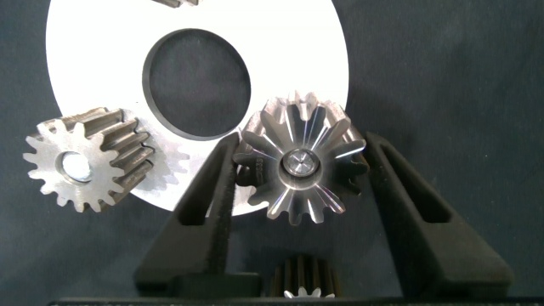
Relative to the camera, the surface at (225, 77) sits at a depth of 130 millimeters.
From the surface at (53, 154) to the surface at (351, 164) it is 118 millimeters.
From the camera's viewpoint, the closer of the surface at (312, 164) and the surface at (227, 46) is the surface at (312, 164).
